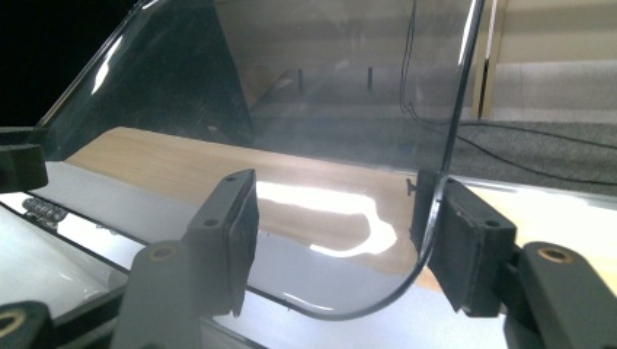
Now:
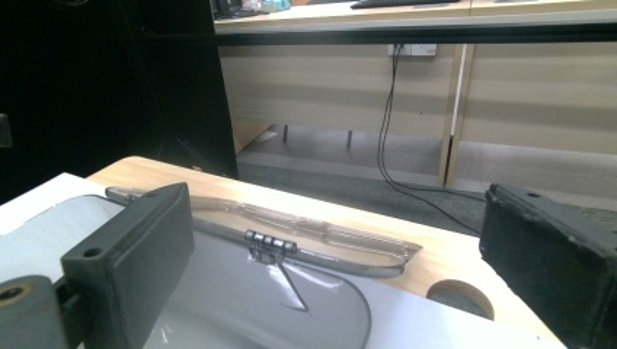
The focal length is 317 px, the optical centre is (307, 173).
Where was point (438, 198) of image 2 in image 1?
[473, 132]
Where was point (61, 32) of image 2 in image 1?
out of view
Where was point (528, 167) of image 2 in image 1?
[581, 86]
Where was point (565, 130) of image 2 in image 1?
out of view
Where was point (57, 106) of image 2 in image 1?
[58, 80]
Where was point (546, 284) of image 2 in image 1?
on the gripper
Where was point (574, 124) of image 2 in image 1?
out of view
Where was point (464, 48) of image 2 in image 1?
out of view
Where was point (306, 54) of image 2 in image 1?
out of view
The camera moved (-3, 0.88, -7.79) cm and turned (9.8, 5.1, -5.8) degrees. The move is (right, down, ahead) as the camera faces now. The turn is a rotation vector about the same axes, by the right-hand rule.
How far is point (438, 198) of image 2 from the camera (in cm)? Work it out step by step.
Same point in image 1: (473, 132)
Lens distortion: small
Corrected for the turn = (473, 132) rotated by (-9.8, -5.1, 5.8) degrees = (439, 202)
Shift in y = 202 - 198 = 4 px, too small to triangulate
Estimated depth ~ 137.6 cm
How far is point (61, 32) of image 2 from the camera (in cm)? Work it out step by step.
Same point in image 1: out of view, so can't triangulate
Estimated depth ~ 111.5 cm
